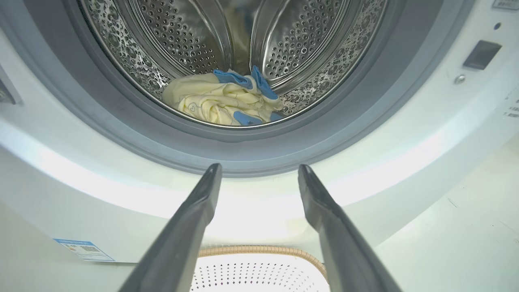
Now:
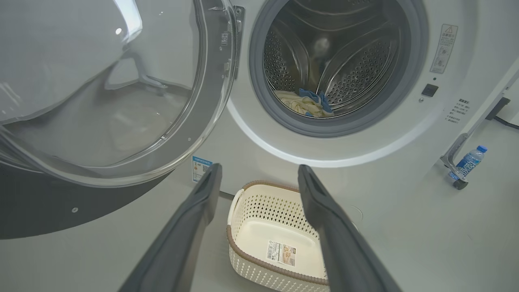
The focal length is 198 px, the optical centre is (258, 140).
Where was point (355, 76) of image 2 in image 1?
[302, 29]
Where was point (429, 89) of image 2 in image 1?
[481, 52]
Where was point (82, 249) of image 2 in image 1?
out of view
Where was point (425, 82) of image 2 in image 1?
[475, 38]
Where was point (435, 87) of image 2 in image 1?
[495, 48]
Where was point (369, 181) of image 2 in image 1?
[356, 219]
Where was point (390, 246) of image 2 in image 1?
[380, 254]
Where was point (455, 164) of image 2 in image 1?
hidden
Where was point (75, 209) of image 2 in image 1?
out of view
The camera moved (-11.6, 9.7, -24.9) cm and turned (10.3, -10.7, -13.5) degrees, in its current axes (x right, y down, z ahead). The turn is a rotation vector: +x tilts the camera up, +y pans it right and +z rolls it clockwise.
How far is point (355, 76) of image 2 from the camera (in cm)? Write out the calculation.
Same point in image 1: (302, 29)
Lens distortion: small
With the camera's turn undone = (302, 29) rotated by (-10.3, 10.7, 13.5) degrees = (359, 83)
Parallax in y = 83 - 76 = 7 px, too small to triangulate
Depth by eye ≈ 68.9 cm
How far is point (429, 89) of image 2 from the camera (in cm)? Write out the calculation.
Same point in image 1: (481, 52)
Lens distortion: too large to triangulate
Depth by eye ≈ 36.1 cm
